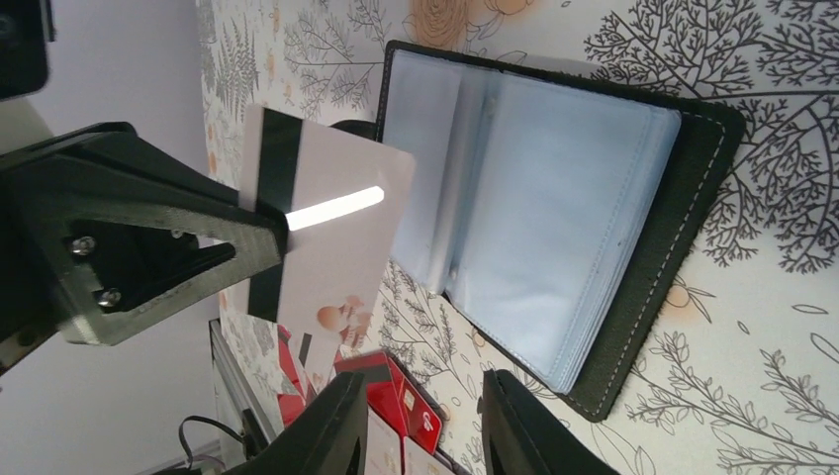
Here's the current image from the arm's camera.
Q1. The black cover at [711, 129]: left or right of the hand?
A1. Right.

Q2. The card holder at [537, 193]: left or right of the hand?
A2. Right.

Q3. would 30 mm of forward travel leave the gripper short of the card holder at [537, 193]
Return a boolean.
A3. True

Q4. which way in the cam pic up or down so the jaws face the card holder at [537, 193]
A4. Up.

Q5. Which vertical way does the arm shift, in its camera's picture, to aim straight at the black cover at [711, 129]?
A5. Up.

